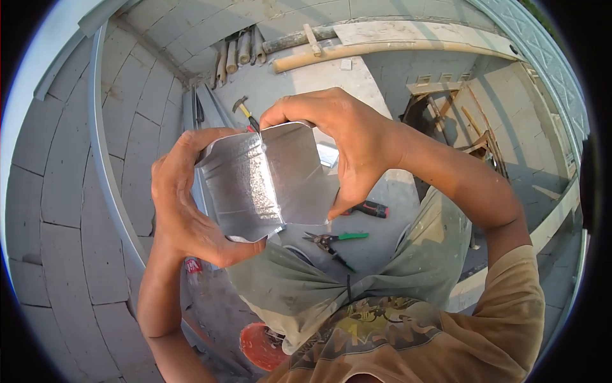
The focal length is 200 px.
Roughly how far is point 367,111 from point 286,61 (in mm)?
933

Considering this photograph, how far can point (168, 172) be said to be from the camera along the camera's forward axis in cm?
10.9

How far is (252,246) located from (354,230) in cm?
59.1

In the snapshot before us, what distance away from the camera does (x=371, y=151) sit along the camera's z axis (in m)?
0.139

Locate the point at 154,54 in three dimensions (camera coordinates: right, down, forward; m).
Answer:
(-0.863, -0.792, 0.739)

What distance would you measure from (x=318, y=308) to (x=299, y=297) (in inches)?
2.17

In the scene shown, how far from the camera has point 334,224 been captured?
0.703 meters

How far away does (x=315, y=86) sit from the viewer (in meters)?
0.821

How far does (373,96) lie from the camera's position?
2.538 ft

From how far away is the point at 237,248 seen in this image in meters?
0.147

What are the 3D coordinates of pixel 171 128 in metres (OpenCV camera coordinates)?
(-0.727, -0.335, 0.928)

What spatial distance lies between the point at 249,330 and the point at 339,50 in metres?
1.316

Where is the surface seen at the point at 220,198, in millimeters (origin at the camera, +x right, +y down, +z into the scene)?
(-83, 13, 199)

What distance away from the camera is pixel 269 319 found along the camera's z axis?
343 mm

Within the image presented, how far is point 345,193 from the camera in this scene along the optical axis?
16.1 cm

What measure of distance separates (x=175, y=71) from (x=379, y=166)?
1.404 meters

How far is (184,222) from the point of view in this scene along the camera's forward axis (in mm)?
124

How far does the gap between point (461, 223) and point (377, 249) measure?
40.0cm
